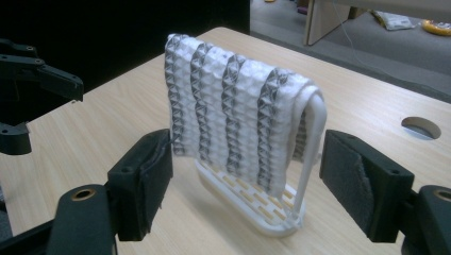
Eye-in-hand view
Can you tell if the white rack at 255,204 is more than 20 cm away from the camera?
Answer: yes
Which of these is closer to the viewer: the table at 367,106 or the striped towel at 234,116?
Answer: The striped towel is nearer.
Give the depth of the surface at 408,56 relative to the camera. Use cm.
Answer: Somewhere near 151.6 cm.
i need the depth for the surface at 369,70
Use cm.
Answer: 145.3 cm, roughly.
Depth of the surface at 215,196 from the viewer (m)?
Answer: Looks like 0.311 m.
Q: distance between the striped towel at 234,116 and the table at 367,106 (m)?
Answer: About 0.309 m.
